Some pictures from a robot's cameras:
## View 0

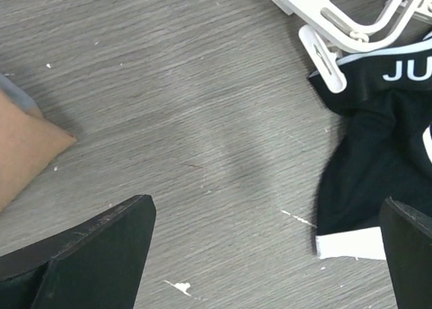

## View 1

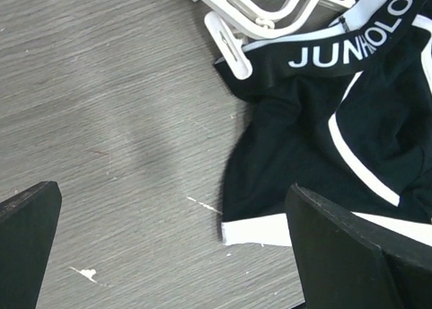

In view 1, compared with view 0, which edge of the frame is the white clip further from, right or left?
Right.
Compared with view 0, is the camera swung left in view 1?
No.
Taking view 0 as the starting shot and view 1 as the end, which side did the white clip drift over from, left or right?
Right.
